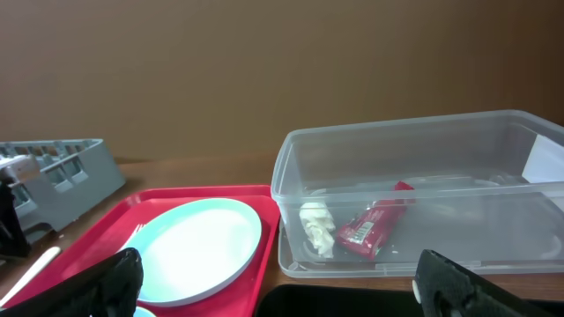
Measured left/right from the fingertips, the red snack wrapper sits 0.093 m right.
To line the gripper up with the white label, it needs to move 0.303 m right.
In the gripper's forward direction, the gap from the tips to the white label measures 0.223 m.
